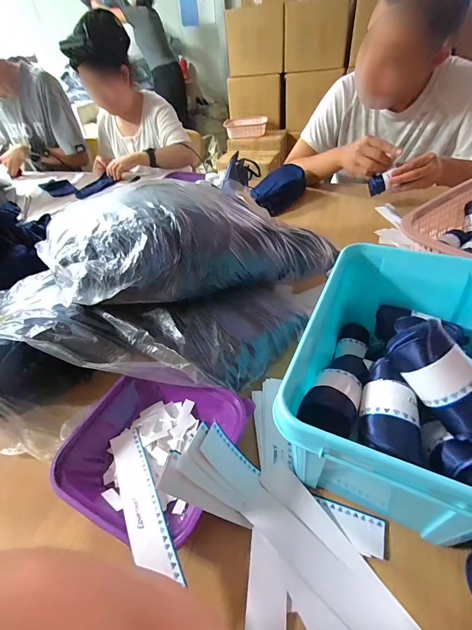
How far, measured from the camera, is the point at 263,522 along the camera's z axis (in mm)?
313

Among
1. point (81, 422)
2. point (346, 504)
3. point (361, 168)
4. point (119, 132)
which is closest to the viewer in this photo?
point (346, 504)

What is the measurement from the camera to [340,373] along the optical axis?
0.305 meters

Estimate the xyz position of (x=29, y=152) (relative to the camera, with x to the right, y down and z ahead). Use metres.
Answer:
(-0.866, -0.680, 1.291)

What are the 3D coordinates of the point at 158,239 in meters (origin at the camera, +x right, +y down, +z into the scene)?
(-0.098, -0.095, 0.389)

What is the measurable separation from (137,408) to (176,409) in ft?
0.179

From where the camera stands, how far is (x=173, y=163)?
1.186 meters

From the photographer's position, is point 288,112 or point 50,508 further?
point 288,112

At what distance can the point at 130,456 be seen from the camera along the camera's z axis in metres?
0.375

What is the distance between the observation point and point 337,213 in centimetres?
81.6

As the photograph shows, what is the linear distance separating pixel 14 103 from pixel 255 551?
1.614m

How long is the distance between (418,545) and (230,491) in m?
0.186

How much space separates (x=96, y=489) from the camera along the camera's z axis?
0.355m

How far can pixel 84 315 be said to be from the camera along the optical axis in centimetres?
43.2

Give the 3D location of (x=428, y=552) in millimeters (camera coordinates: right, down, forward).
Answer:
(182, 224, 291)

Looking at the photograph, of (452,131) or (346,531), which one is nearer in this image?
(346,531)

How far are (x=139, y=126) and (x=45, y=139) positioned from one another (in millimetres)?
385

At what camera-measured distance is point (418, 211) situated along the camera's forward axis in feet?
1.792

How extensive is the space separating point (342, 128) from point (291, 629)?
42.94 inches

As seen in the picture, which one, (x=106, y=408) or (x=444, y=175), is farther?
(x=444, y=175)

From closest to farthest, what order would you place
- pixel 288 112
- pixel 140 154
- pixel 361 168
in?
1. pixel 361 168
2. pixel 140 154
3. pixel 288 112

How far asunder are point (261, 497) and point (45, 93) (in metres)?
1.483

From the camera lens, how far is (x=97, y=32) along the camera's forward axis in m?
0.981
